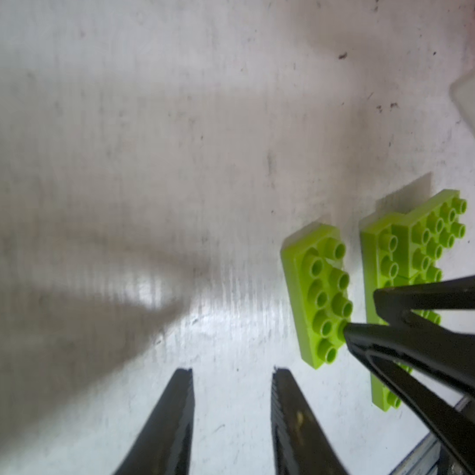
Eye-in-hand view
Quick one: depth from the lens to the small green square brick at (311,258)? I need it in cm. 13.2 centimeters
